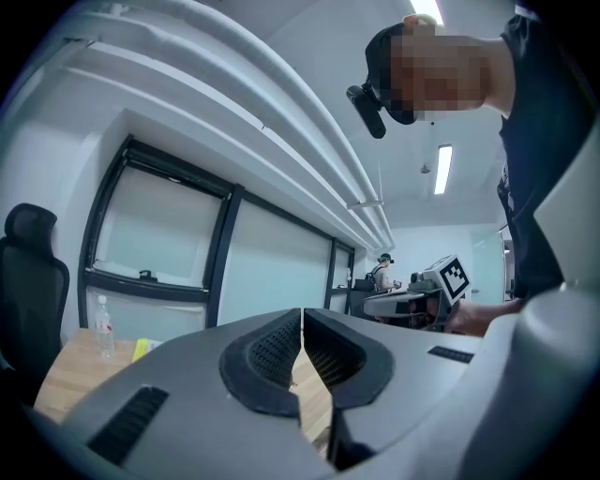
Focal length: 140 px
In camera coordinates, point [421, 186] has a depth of 2.7 m.
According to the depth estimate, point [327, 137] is 0.8 m from the camera.
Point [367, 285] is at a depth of 2.1 m.
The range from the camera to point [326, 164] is 1.1 m.
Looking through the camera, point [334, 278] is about 2.5 m away.
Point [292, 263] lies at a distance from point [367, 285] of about 1.3 m.
